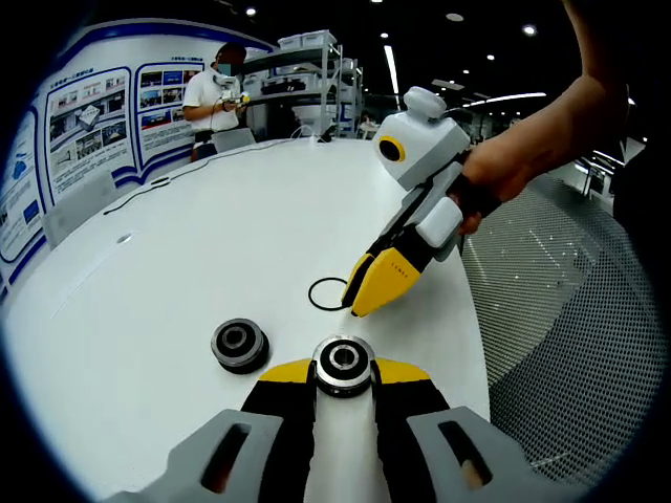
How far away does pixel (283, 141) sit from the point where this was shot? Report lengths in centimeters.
roughly 135.1cm

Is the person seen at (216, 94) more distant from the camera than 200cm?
no

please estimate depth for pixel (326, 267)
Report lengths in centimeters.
roughly 24.4cm

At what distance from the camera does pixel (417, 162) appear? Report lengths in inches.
roughly 6.5in

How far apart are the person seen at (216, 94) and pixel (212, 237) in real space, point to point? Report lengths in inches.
roughly 58.9in

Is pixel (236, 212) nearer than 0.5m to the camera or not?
yes

